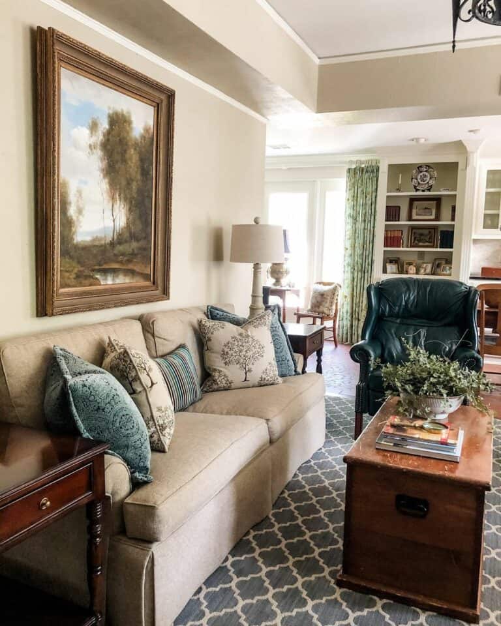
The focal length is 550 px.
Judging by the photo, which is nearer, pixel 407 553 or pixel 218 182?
pixel 407 553

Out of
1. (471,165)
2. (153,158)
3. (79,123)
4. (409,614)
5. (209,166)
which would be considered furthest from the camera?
(471,165)

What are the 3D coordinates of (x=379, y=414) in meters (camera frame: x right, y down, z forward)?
(0.63, 0.49, 2.65)

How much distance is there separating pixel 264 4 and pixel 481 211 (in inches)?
170

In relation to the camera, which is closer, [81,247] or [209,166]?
[81,247]

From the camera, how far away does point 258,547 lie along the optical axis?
7.75 ft

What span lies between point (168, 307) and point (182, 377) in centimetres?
77

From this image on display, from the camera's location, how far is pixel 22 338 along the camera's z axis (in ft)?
7.09

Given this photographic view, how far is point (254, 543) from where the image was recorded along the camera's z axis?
239cm

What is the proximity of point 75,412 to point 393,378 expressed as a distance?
140 centimetres

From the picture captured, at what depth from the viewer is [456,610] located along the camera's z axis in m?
1.94

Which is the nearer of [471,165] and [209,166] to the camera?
[209,166]

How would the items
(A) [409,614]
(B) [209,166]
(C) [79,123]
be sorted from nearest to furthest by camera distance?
1. (A) [409,614]
2. (C) [79,123]
3. (B) [209,166]

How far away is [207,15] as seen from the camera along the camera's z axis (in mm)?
2650

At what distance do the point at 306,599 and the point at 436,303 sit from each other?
8.14ft

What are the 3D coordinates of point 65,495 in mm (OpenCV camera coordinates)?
(-526, 518, 1552)

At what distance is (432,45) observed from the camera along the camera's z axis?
12.1 feet

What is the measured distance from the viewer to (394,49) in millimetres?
3779

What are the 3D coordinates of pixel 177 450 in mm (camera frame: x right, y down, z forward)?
(-287, 539, 2133)

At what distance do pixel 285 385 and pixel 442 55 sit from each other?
250 cm

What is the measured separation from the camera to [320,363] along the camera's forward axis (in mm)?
4473

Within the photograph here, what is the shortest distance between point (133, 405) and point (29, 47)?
1.53 meters

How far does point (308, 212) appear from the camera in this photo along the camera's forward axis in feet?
24.4
